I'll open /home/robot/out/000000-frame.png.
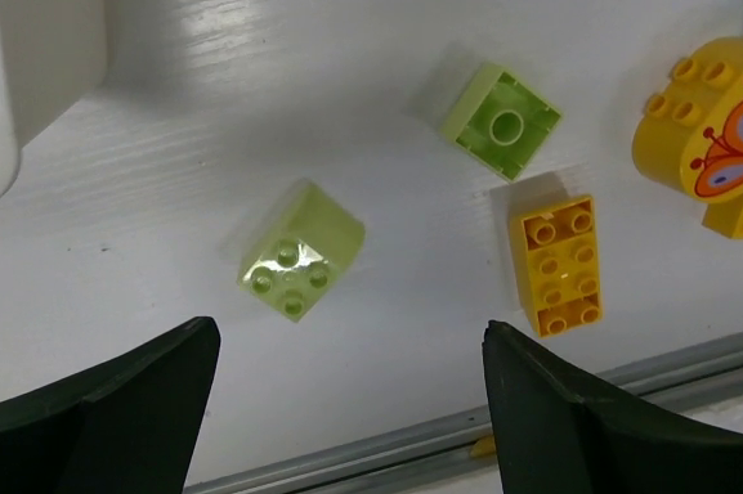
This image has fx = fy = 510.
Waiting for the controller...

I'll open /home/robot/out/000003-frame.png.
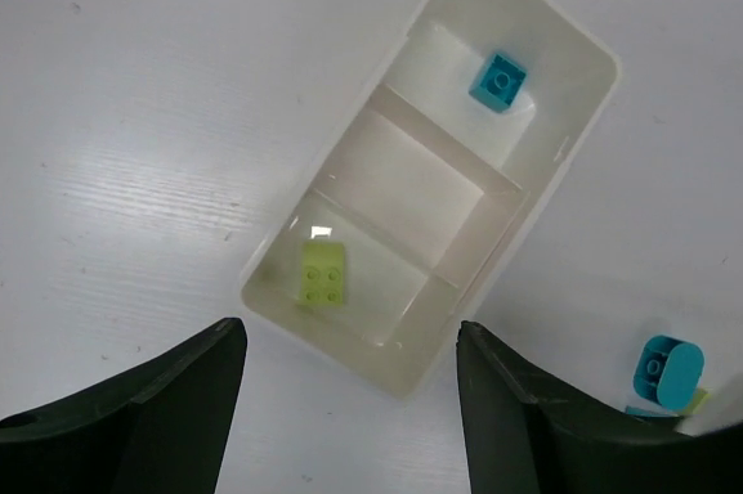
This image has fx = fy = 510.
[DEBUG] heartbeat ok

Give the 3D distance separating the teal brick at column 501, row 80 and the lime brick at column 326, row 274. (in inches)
8.3 in

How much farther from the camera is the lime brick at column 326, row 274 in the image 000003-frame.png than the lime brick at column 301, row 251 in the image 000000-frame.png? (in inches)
7.3 in

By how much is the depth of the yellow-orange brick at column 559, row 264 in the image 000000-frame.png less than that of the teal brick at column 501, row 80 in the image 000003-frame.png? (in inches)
7.5 in

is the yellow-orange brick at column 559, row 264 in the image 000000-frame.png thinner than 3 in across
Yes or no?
yes

